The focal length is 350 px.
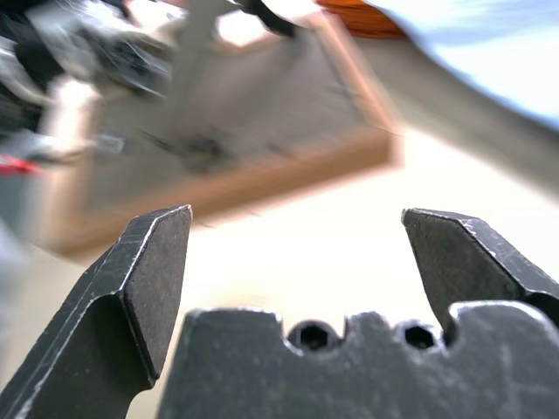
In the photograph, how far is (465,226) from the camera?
0.074 m

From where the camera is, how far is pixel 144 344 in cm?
6.5

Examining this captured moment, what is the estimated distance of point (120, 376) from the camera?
0.062 metres

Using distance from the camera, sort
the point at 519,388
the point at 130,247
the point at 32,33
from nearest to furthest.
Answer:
the point at 519,388 < the point at 130,247 < the point at 32,33

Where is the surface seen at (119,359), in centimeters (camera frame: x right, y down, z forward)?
(-2.8, 2.7, 6.2)

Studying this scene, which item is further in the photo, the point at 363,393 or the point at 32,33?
the point at 32,33

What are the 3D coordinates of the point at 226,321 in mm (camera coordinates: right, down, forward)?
(-7, 17, 53)

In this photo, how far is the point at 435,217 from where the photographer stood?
3.30 inches

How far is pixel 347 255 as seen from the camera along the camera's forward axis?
0.215 metres

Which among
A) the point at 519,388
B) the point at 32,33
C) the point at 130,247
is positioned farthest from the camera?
the point at 32,33

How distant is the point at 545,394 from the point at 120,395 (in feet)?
0.219

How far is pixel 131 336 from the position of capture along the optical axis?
2.49 inches

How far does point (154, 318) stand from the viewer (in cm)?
7.0

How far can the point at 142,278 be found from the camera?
66mm

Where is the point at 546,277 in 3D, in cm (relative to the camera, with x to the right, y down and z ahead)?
(4.9, 1.2, 6.1)

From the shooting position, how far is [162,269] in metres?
0.077

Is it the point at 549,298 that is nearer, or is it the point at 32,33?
the point at 549,298

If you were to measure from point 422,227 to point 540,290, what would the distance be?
0.037 m

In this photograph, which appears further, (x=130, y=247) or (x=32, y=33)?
(x=32, y=33)

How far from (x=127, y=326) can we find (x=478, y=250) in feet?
0.227
